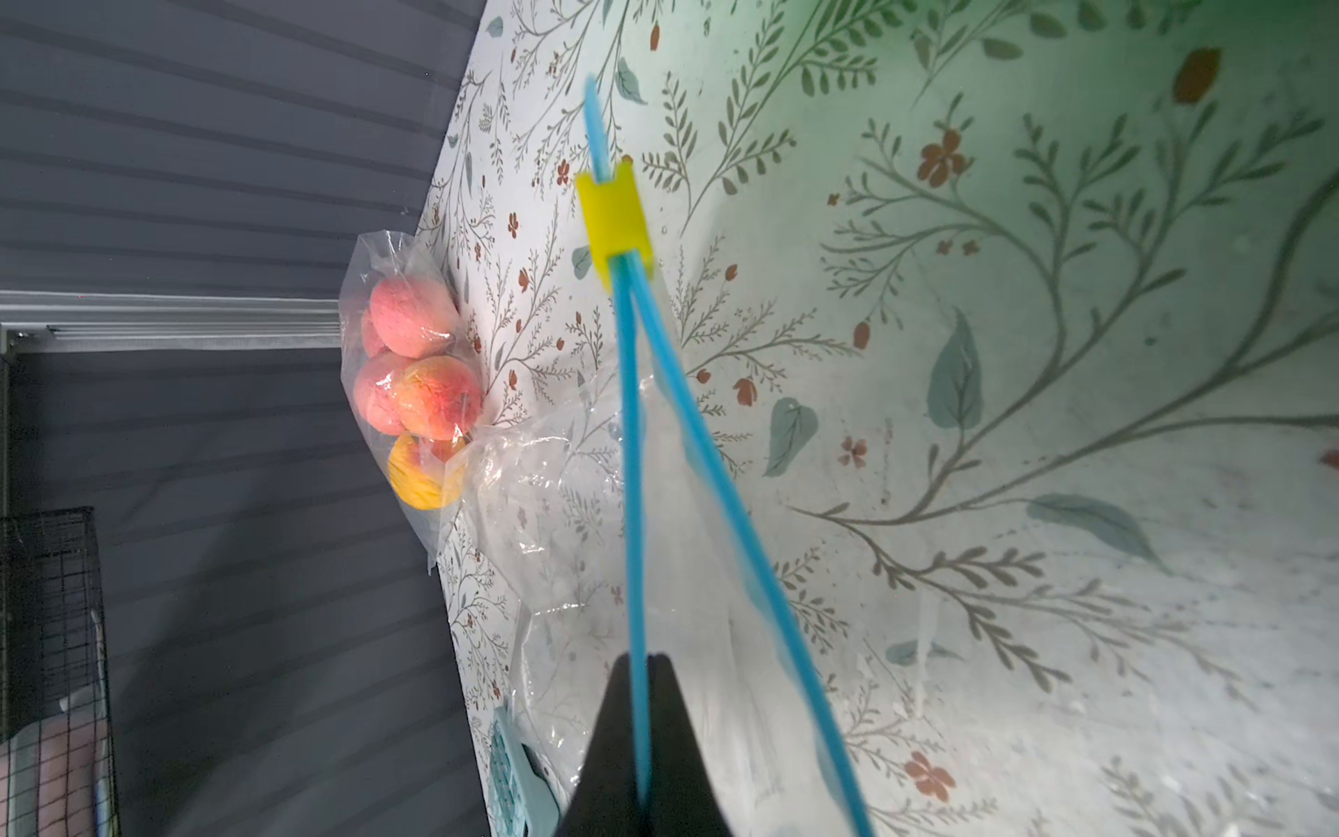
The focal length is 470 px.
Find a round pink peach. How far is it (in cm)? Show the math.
Position in the image: (379, 373)
Edges: (376, 429), (385, 351)
Span in pixels = √((385 - 376)² + (429 - 351)²) = 79 px
Real span ≈ 6.6 cm
Depth = focal length × real span / span in pixels = 470 × 6.6 / 79 = 39.3 cm
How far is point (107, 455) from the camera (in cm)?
49.8
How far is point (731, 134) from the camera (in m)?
0.189
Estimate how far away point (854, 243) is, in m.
0.156
